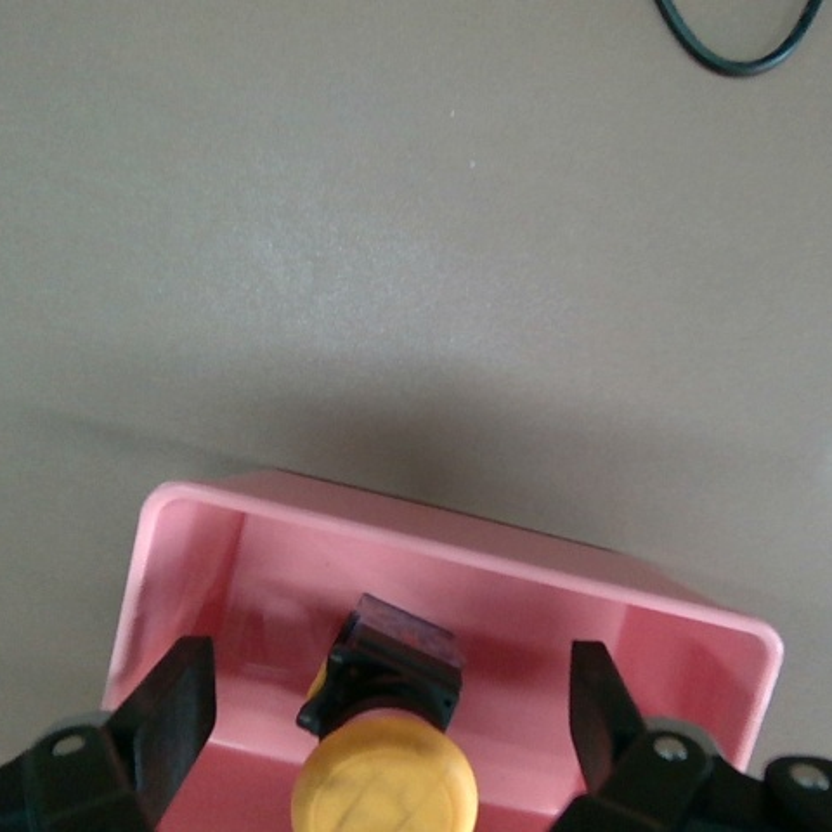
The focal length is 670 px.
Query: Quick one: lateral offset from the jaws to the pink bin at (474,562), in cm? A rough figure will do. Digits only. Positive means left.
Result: -2
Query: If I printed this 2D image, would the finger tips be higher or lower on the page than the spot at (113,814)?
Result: higher
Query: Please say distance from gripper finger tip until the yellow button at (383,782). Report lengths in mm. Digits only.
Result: 33
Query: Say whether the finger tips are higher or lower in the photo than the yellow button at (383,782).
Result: higher
